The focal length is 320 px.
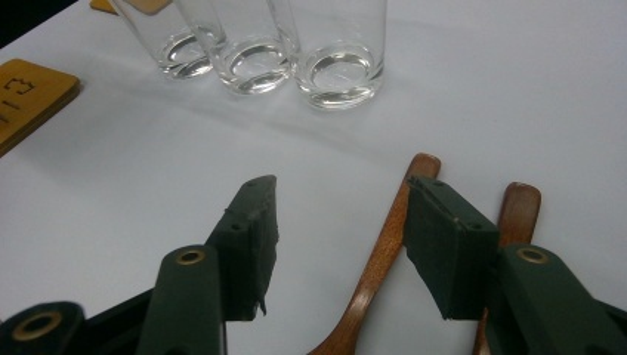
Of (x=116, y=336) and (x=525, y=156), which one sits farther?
(x=525, y=156)

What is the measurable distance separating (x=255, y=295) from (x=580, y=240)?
156 mm

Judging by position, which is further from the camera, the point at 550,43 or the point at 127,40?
the point at 127,40

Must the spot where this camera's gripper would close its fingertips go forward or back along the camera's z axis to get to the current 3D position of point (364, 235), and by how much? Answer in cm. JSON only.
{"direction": "forward", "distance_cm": 5.7}

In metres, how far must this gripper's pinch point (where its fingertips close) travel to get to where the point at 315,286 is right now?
0.067

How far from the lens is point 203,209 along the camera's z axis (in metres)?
0.200

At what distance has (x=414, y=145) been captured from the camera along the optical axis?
19.7cm

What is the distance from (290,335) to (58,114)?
29.6cm

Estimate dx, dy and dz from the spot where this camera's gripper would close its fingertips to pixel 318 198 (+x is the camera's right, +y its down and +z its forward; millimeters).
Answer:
(-6, 6, 76)

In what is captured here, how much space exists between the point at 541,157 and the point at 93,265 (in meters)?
0.266

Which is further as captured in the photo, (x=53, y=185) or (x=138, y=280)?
(x=53, y=185)

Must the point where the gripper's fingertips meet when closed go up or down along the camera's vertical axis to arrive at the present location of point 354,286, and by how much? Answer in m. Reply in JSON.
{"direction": "down", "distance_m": 0.046}

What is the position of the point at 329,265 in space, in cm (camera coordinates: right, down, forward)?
(0.8, 4.5, 16.4)

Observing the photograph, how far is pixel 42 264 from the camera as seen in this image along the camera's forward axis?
7.87 inches

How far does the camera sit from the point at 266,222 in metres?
0.084

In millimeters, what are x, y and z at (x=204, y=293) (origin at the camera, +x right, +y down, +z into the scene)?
(-19, 20, 57)

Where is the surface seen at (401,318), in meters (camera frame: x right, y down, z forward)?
(0.039, 0.063, 0.143)

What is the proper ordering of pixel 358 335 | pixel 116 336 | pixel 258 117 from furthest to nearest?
pixel 258 117 > pixel 358 335 > pixel 116 336

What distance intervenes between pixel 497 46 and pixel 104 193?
11.88 inches

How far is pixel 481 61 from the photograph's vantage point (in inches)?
9.00

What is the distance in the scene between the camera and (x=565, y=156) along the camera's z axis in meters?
0.174

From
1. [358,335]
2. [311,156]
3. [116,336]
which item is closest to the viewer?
[116,336]

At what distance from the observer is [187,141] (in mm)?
239

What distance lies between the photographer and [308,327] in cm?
14.9

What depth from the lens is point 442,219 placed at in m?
0.078

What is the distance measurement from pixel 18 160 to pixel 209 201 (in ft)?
0.630

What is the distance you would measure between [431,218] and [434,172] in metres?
0.099
